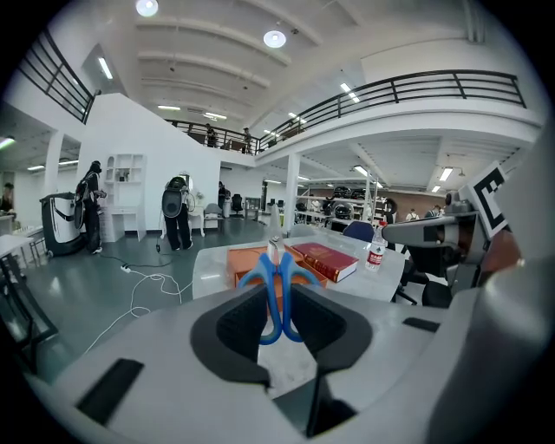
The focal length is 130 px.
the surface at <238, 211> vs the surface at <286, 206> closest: The surface at <286, 206>.
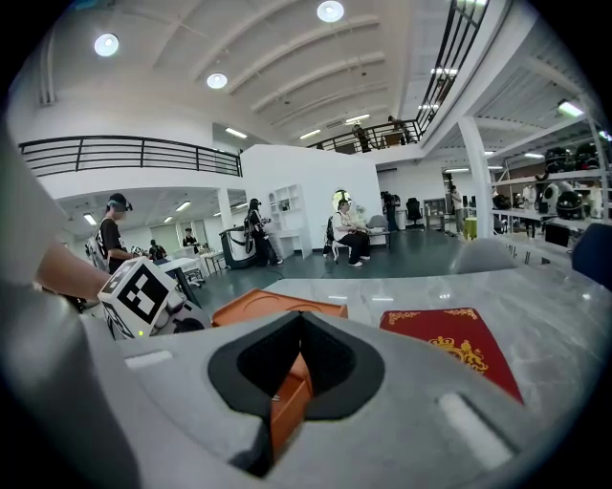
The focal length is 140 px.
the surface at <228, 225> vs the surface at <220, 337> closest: The surface at <220, 337>.
